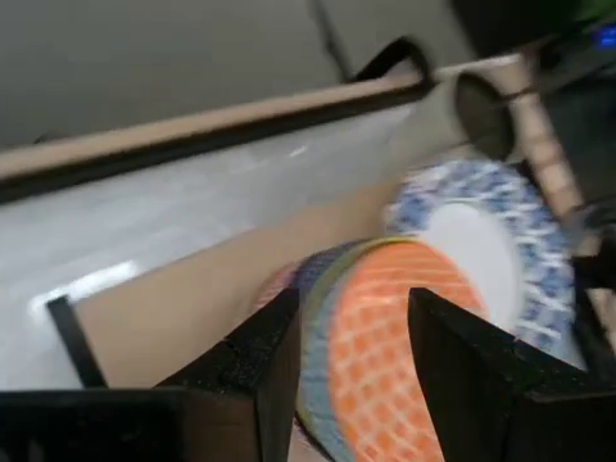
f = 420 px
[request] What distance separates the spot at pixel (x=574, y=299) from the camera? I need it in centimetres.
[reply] 68.6 centimetres from the camera.
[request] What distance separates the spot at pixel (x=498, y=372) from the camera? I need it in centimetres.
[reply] 6.3 centimetres from the camera.
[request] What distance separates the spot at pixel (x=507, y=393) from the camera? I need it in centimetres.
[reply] 6.0 centimetres from the camera.
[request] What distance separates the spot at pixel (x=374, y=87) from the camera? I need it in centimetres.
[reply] 60.2 centimetres from the camera.
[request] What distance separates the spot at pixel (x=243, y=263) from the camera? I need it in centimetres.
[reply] 30.4 centimetres from the camera.
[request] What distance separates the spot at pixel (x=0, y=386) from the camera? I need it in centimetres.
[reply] 34.5 centimetres from the camera.
